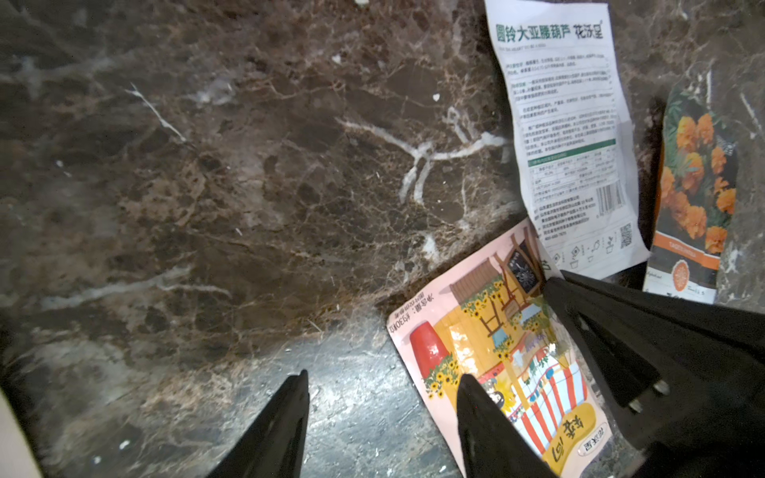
Relative to the gripper, the orange-flower packet at (681, 208) is on the right.
Projected onto the approach axis, the distance from the fingertips to the orange-flower packet at (681, 208) comes to 14.2 cm.
Measured in the wrist cam image, the orange-flower packet at (681, 208)'s vertical distance from the end effector's aim line is 1.1 cm up.
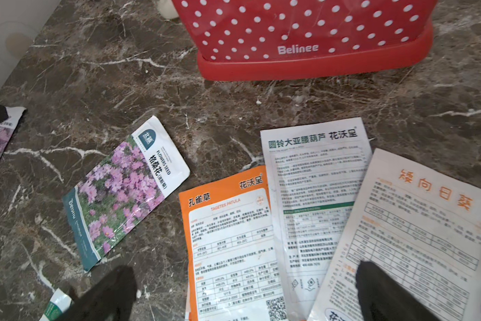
Projected onto the approach axis, the distance from the fingertips to the orange-backed packet comes to 6.1 cm.
Measured in the wrist cam image, the orange-backed packet's vertical distance from the end effector's aim line is 13.9 cm down.
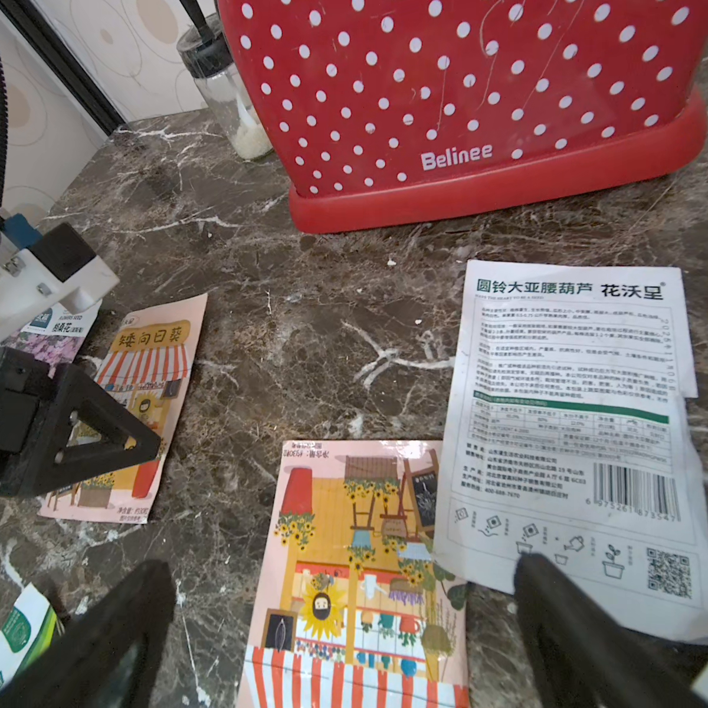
Projected onto the approach axis, the distance from the fingertips to the red toaster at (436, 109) comes to 20.0 cm.
Measured in the wrist cam image, the red toaster's vertical distance from the end effector's aim line is 10.3 cm up.
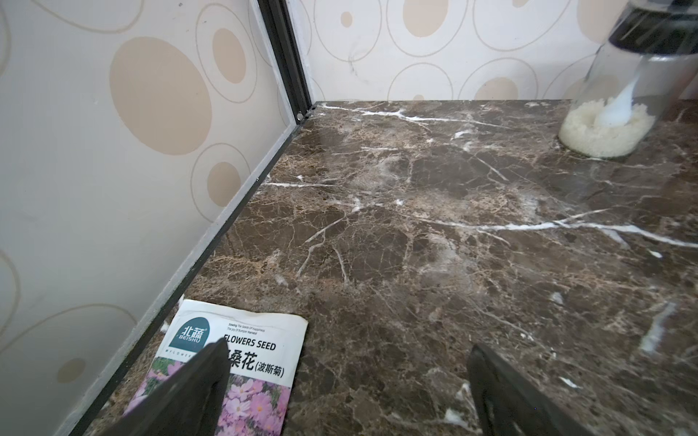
Projected onto the approach axis, the distance from the fingertips to the pink shop-drawing seed packet comes to 5.8 cm.
